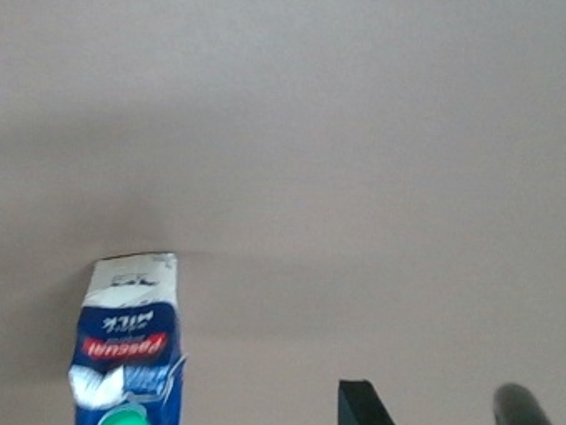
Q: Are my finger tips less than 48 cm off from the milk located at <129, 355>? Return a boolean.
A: True
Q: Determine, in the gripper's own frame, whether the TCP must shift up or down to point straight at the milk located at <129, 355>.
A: Down
